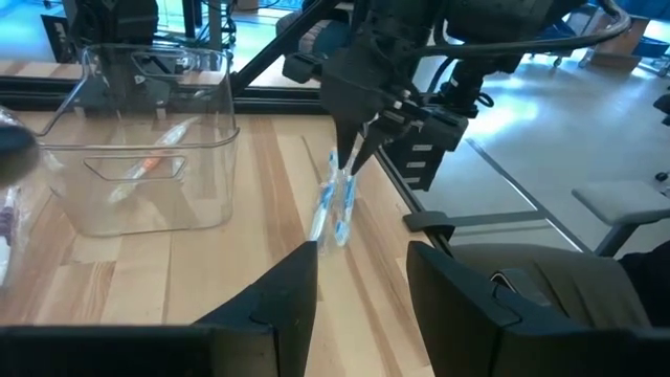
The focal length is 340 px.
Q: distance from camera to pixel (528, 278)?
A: 29.0 cm.
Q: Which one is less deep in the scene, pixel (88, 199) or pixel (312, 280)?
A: Pixel (312, 280).
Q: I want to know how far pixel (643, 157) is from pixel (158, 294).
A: 364.0 cm.
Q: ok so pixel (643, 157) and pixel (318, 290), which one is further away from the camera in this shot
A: Pixel (643, 157).
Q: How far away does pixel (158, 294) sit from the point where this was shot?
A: 28.3 cm.
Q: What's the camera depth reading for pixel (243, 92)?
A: 57.6 cm.
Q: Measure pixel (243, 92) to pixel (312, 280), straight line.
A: 55.0 cm.
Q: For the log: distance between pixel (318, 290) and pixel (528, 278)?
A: 18.3 cm.
